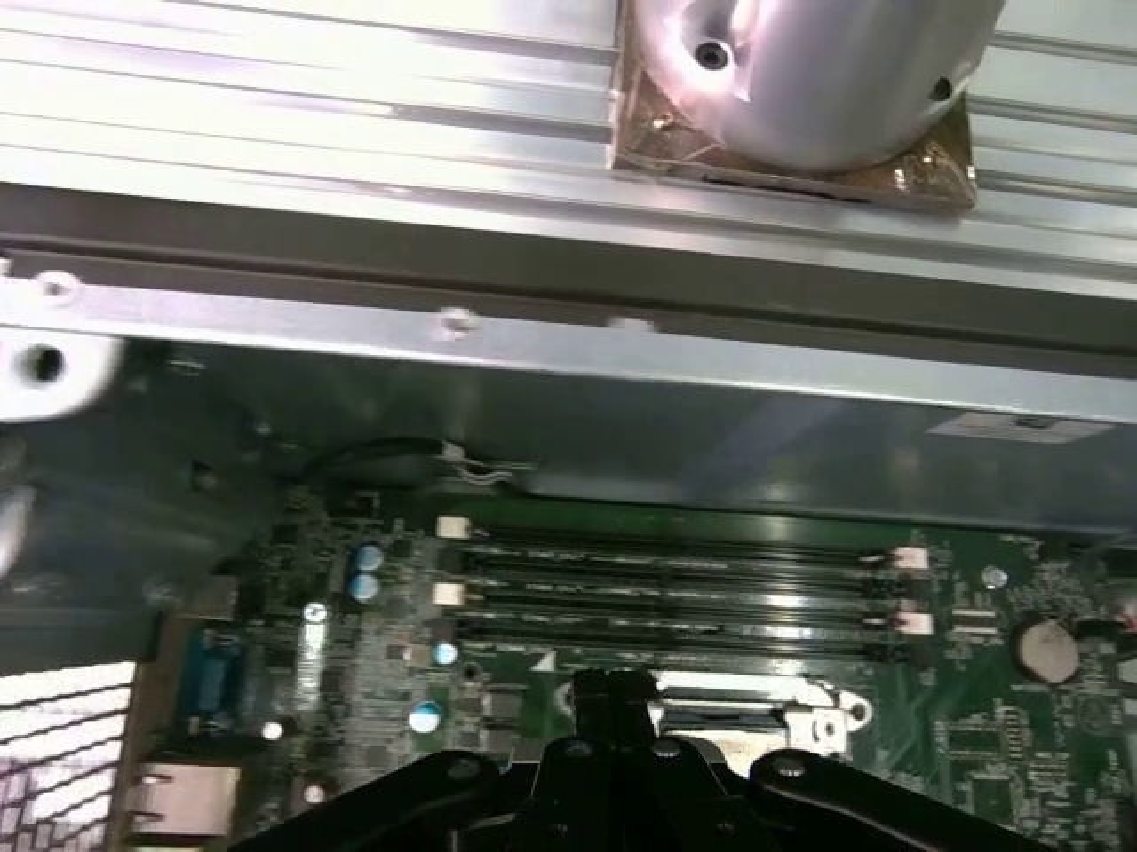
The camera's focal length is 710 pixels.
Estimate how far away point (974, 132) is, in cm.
32.1
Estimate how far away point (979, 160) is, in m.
0.32
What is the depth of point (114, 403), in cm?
10.8
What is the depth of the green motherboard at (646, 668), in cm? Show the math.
True size ≈ 29.2 cm
Edge pixels: (241, 659), (1117, 679)
Size in pixels = sqrt((1117 - 241)^2 + (679 - 659)^2) = 876 px
Depth = focal length * true size / size in pixels = 710 * 29.2 / 876 = 23.7 cm
